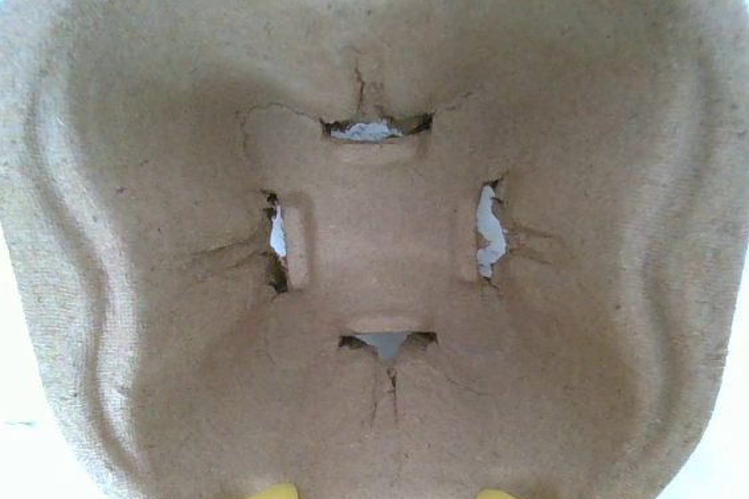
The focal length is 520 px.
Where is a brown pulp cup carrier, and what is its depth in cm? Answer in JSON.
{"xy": [146, 122], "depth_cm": 8.1}
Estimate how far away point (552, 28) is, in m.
0.072
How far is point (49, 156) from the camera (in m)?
0.072
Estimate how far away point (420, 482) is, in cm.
9.0
